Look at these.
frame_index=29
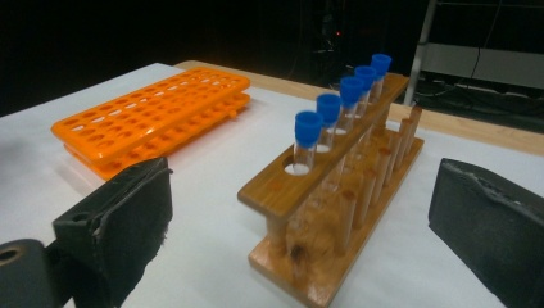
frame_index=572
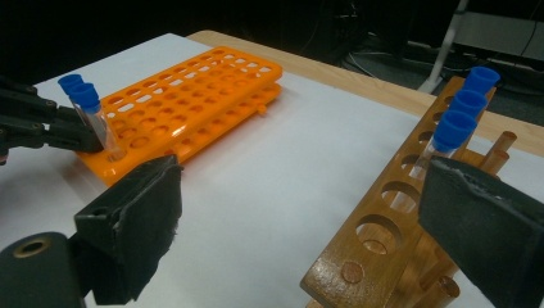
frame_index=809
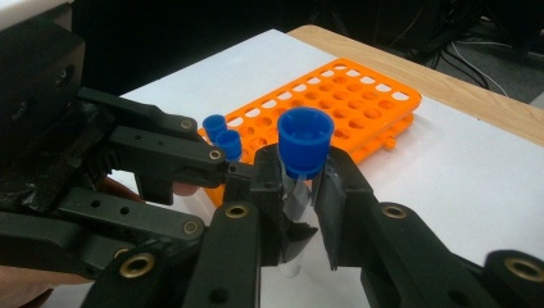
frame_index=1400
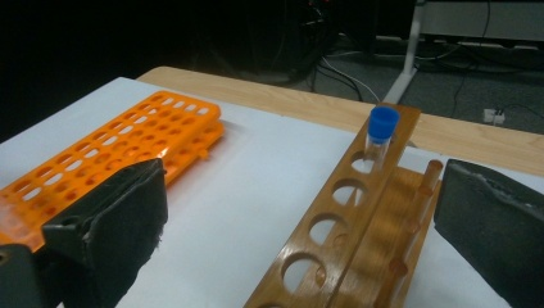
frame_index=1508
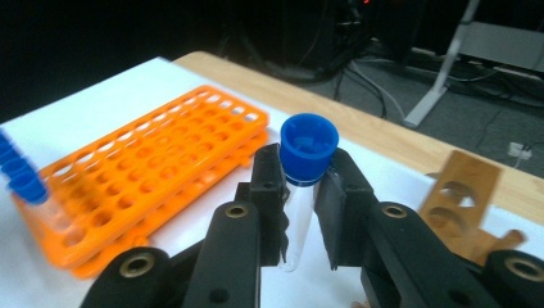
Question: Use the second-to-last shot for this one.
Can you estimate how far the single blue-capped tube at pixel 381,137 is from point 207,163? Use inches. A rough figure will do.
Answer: Somewhere around 9 inches.

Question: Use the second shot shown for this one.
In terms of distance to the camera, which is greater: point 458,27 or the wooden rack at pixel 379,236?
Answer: Point 458,27 is the more distant one.

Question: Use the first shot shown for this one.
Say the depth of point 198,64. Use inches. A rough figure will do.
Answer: 28 inches from the camera.

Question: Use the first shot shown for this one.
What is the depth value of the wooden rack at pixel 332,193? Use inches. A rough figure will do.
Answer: I'd estimate 10 inches.

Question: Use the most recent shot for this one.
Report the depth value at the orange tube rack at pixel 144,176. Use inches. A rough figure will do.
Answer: 10 inches.

